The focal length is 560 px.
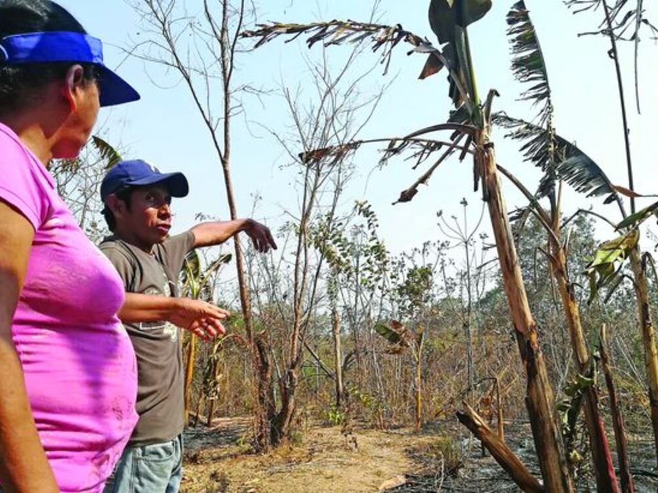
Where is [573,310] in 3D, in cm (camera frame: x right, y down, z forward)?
(166, 44, 376)

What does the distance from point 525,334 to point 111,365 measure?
2.78 metres

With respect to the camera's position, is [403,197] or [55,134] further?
[403,197]

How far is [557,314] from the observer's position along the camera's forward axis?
816cm

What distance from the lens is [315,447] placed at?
22.6 ft

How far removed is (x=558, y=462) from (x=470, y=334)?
5.95 meters

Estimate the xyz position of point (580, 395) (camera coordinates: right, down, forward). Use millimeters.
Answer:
(1649, 979, 3626)

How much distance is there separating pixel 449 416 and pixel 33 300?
896 centimetres

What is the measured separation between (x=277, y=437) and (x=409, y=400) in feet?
11.1

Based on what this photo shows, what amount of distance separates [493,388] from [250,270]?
12.5 feet

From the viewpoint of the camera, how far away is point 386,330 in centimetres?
863

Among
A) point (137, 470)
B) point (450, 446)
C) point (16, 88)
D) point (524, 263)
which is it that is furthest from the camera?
point (524, 263)

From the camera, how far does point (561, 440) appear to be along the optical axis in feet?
11.2

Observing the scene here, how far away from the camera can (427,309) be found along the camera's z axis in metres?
10.3

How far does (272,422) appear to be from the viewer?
22.2ft

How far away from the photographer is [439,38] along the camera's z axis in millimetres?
4148

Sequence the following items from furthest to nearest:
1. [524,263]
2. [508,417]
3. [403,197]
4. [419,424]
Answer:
1. [524,263]
2. [508,417]
3. [419,424]
4. [403,197]

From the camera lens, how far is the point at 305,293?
7.15m

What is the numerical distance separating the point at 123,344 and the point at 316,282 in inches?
231

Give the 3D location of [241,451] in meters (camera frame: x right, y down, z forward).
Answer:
(-1.05, 2.46, 6.76)

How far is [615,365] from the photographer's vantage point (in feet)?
24.1

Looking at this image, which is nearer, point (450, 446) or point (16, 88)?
point (16, 88)

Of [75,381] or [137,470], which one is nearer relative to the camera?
[75,381]
